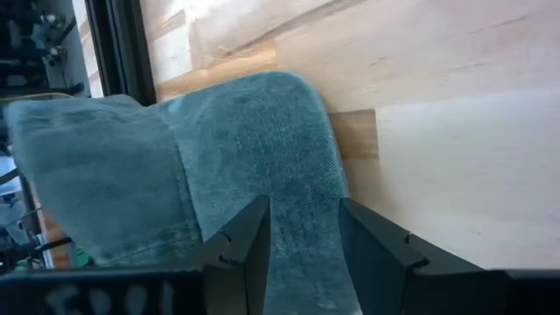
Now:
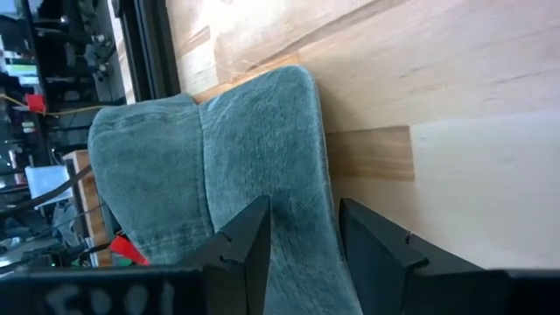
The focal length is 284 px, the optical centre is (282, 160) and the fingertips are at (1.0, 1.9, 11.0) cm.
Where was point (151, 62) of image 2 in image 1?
[121, 45]
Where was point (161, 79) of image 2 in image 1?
[132, 62]
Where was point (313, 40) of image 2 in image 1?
[290, 29]
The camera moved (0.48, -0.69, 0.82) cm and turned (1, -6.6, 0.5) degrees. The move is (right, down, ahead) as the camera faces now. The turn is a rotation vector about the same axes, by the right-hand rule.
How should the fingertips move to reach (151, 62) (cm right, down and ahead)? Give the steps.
Match in image 1: (121, 45)
Lens distortion: small, but the parallax is too slight for a reliable depth
Estimated depth ≈ 24.9 cm
Right of the camera = (x − centre x) × depth ÷ focal length = (151 − 282) × 24.9 ÷ 284 = -11.5 cm
Down from the camera = (y − centre y) × depth ÷ focal length = (62 − 160) × 24.9 ÷ 284 = -8.6 cm
Offset = (right, down, depth) − fingertips = (-11.5, -8.6, 24.9) − (1.0, 1.9, 11.0) = (-12.5, -10.5, 13.9) cm
Would the fingertips close on that exact spot? no
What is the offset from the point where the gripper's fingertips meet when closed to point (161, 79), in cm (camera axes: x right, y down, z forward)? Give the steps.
Match in image 1: (132, 62)
Lens distortion: small, but the parallax is too slight for a reliable depth
Estimated depth ≈ 25.1 cm
Right of the camera = (x − centre x) × depth ÷ focal length = (161 − 282) × 25.1 ÷ 284 = -10.7 cm
Down from the camera = (y − centre y) × depth ÷ focal length = (79 − 160) × 25.1 ÷ 284 = -7.2 cm
Offset = (right, down, depth) − fingertips = (-10.7, -7.2, 25.1) − (1.0, 1.9, 11.0) = (-11.7, -9.1, 14.1) cm
Would the fingertips close on that exact spot? no
